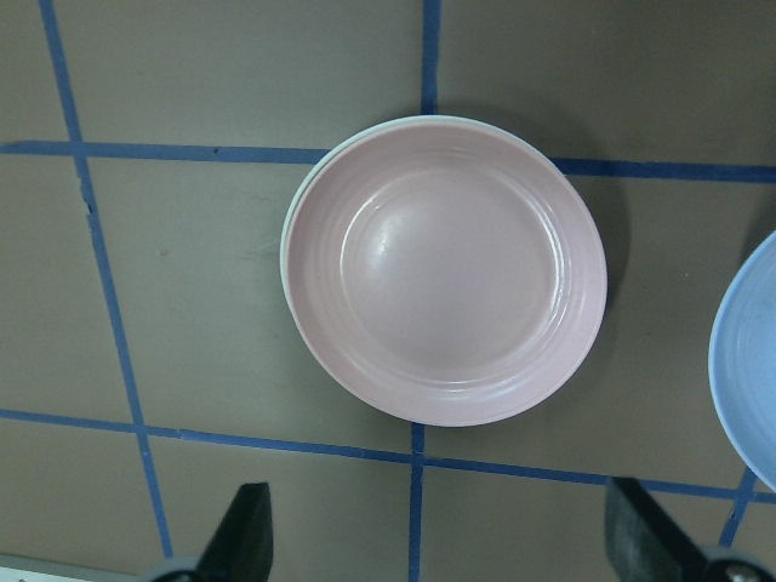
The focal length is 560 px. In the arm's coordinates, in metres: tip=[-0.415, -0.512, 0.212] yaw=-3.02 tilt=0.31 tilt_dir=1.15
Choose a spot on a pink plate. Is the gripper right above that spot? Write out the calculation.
Pink plate: at (443, 267)
Spot straight below the gripper: (467, 253)
Offset right in the image ~ -0.016 m
Offset up in the image ~ -0.010 m
Image right, in the arm's axes = (cos(yaw), sin(yaw)) = (cos(-3.02), sin(-3.02)) = (-0.993, -0.121)
Image up, in the arm's axes = (-sin(yaw), cos(yaw)) = (0.121, -0.993)
Move = offset right * image right + offset up * image up = -0.016 * (-0.993, -0.121) + (-0.010) * (0.121, -0.993) = (0.015, 0.012) m
Target = tip + move = (-0.415, -0.512) + (0.015, 0.012) = (-0.400, -0.500) m
Distance to move = sqrt(0.015**2 + 0.012**2) = 0.019 m
Lined up (within 0.02 m)? 0.019 < 0.02, so yes
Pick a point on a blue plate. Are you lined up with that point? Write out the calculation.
Blue plate: at (742, 351)
Spot straight below the gripper: (467, 253)
Offset right in the image ~ 0.177 m
Offset up in the image ~ -0.059 m
Image right, in the arm's axes = (cos(yaw), sin(yaw)) = (cos(-3.02), sin(-3.02)) = (-0.993, -0.121)
Image up, in the arm's axes = (-sin(yaw), cos(yaw)) = (0.121, -0.993)
Move = offset right * image right + offset up * image up = 0.177 * (-0.993, -0.121) + (-0.059) * (0.121, -0.993) = (-0.183, 0.037) m
Target = tip + move = (-0.415, -0.512) + (-0.183, 0.037) = (-0.598, -0.475) m
Distance to move = sqrt((-0.183)**2 + 0.037**2) = 0.187 m
Lined up (within 0.02 m)? 0.187 >= 0.02, so no
